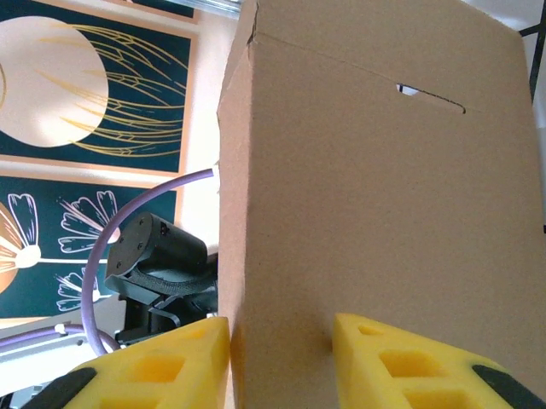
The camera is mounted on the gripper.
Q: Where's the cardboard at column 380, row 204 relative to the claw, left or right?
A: Right.
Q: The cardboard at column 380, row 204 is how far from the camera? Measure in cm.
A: About 11 centimetres.
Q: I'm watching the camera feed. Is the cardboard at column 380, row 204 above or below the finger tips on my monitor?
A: Above.
